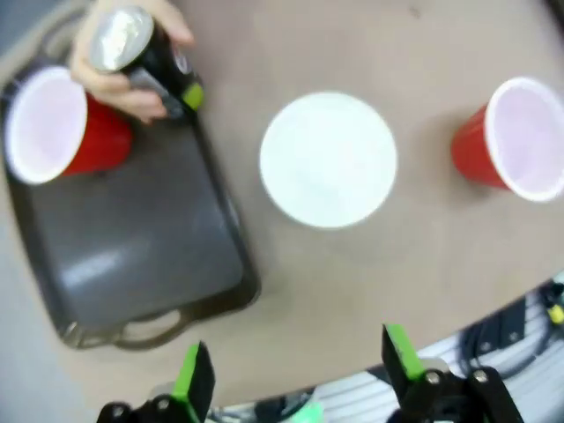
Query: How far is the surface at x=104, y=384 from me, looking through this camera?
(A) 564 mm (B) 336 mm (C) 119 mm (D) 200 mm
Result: B
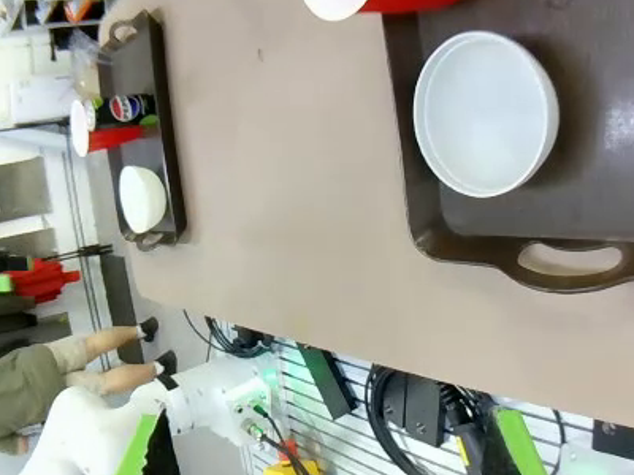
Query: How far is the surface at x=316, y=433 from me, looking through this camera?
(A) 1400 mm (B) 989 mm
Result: B
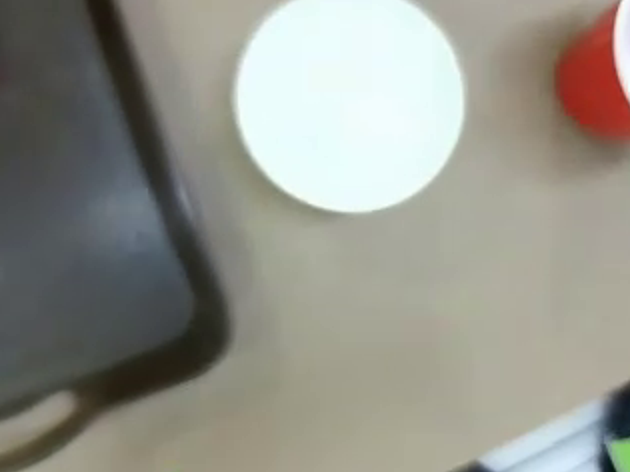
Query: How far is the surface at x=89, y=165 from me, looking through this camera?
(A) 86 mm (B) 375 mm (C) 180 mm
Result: B
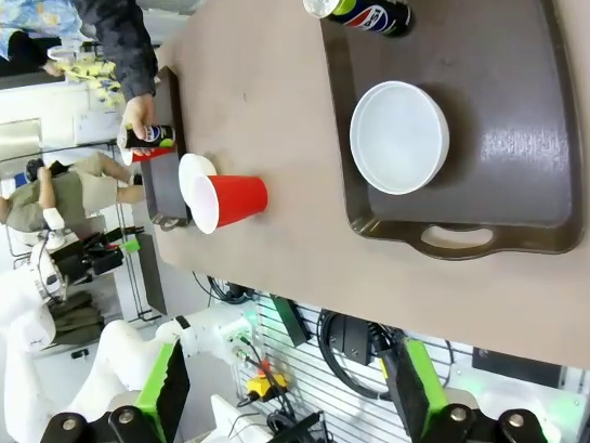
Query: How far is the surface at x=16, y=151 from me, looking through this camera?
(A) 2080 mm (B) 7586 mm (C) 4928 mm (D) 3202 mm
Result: D
